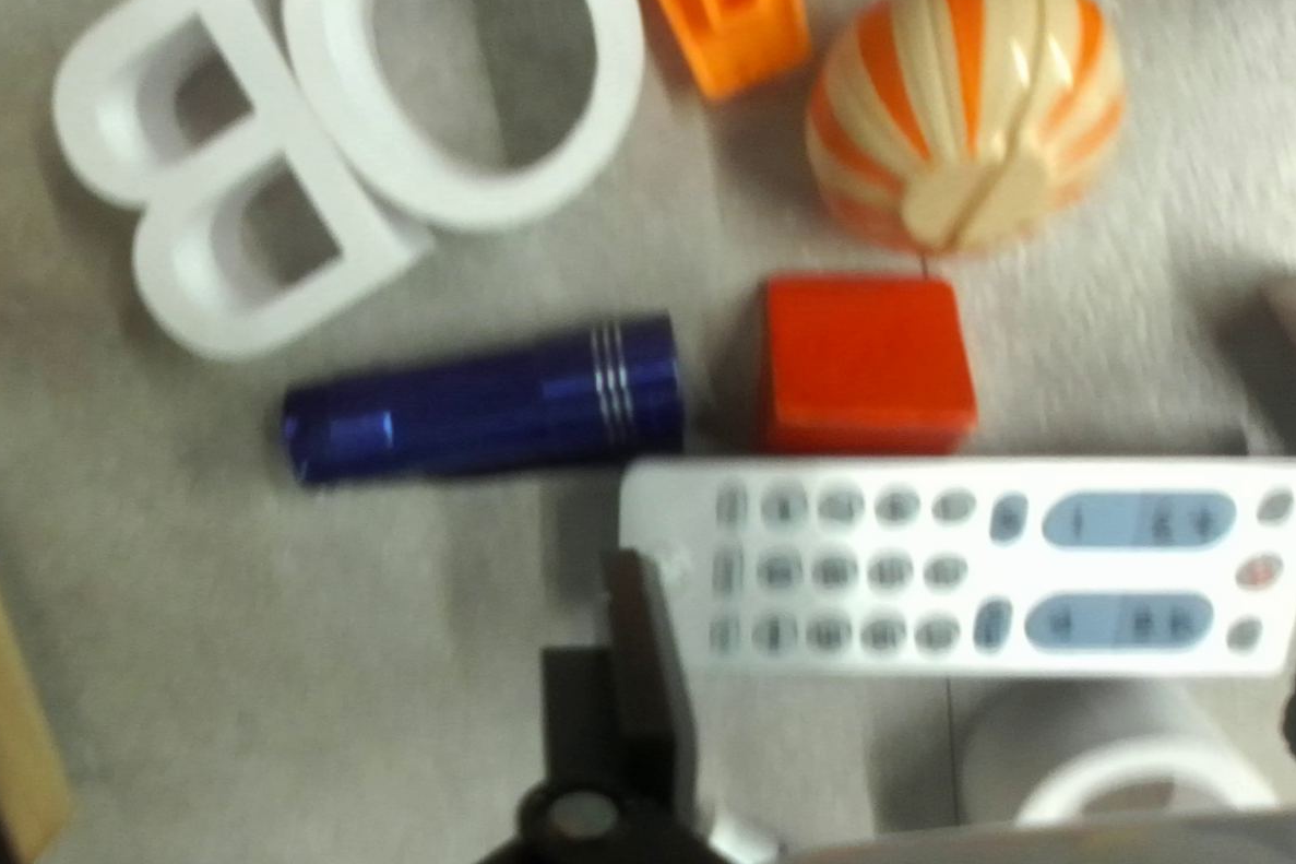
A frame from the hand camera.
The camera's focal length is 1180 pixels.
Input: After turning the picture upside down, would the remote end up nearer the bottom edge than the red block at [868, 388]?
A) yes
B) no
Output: B
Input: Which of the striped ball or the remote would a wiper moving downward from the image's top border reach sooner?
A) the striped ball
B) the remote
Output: A
